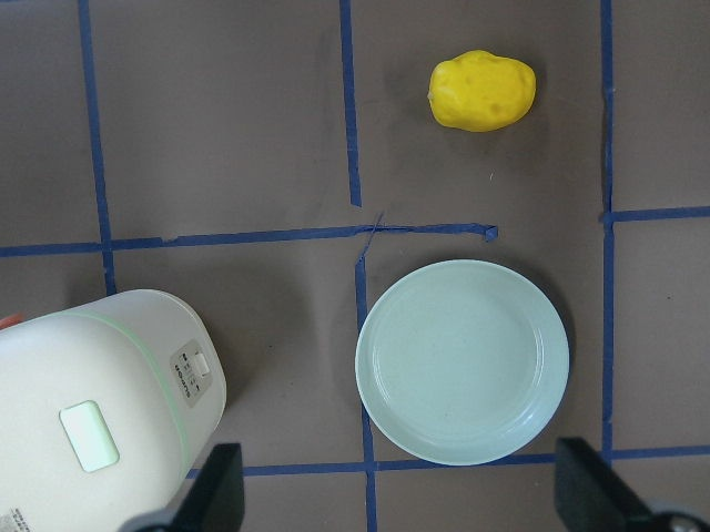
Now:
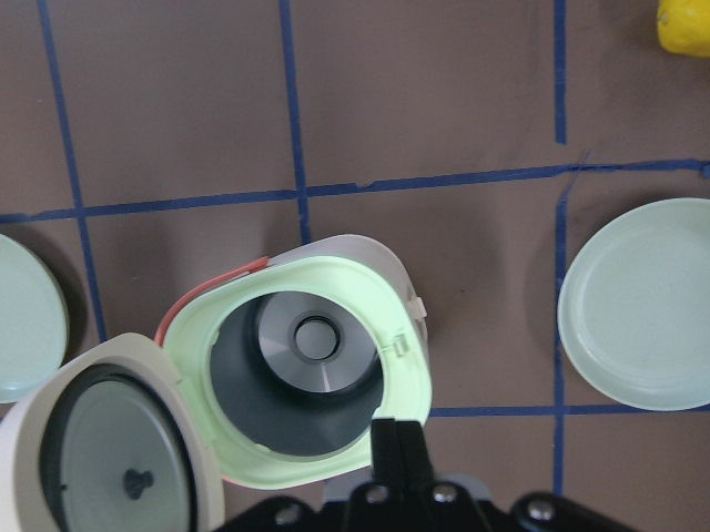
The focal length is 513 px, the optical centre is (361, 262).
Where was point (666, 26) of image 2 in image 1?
[433, 102]
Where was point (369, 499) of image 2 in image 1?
on the gripper
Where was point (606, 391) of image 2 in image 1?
[408, 448]
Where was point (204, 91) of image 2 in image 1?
[7, 142]
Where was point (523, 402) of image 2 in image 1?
[333, 459]
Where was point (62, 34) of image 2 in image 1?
out of view
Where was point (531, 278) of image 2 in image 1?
[335, 334]
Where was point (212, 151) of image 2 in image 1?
[14, 202]
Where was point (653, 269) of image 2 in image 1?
[445, 326]
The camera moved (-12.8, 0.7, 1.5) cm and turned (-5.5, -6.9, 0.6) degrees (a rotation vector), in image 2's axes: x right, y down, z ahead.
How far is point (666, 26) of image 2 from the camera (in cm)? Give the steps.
Same point in image 1: (433, 102)
Lens distortion: small
Corrected for the turn = (433, 102) rotated by (5.5, 6.9, -0.6) degrees = (499, 40)
Parallax in x = 499 − 666 = -167 px
Pixels from centre = 499 − 361 = 138 px
Depth = (focal length × move right − pixels from centre × move ahead) ÷ parallax = (513 × (-12.8) − 138 × 1.5) ÷ (-167) = (-6566.4 − 207) ÷ (-167) = -6773.4 ÷ (-167) = 40.6 cm
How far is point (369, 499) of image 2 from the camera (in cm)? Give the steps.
Same point in image 1: it moves with the camera, so can't triangulate
Depth by eye ≈ 11.2 cm
